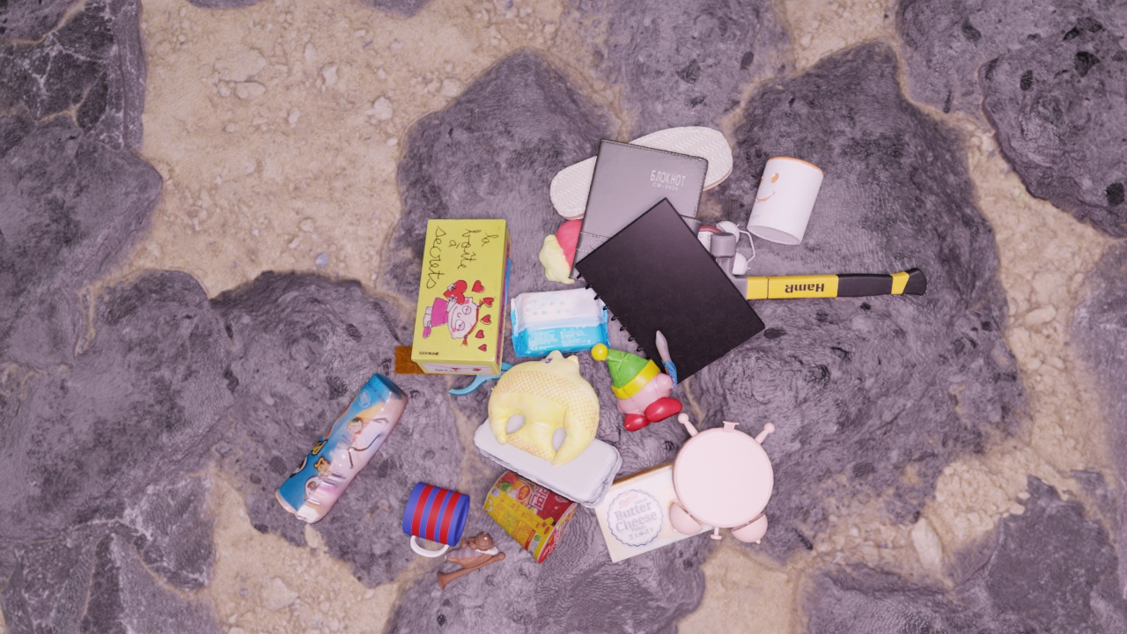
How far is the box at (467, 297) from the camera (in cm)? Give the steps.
Edges: (467, 219), (455, 374)
True size ≈ 22.6 cm
Size in the image = sqrt((467 - 455)^2 + (374 - 219)^2) = 155 px
Focal length ≈ 810 px
Depth = focal length * true size / size in the image = 810 * 22.6 / 155 = 118.1 cm
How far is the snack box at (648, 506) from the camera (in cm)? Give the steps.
Edges: (598, 524), (676, 498)
True size ≈ 11.6 cm
Size in the image = sqrt((676 - 598)^2 + (524 - 498)^2) = 82 px
Depth = focal length * true size / size in the image = 810 * 11.6 / 82 = 114.6 cm
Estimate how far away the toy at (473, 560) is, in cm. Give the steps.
Edges: (439, 585), (504, 553)
True size ≈ 10.5 cm
Size in the image = sqrt((504 - 439)^2 + (585 - 553)^2) = 72 px
Depth = focal length * true size / size in the image = 810 * 10.5 / 72 = 118.1 cm
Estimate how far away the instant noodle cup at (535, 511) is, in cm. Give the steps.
Edges: (486, 496), (562, 535)
True size ≈ 12.1 cm
Size in the image = sqrt((562 - 486)^2 + (535 - 496)^2) = 85 px
Depth = focal length * true size / size in the image = 810 * 12.1 / 85 = 115.3 cm
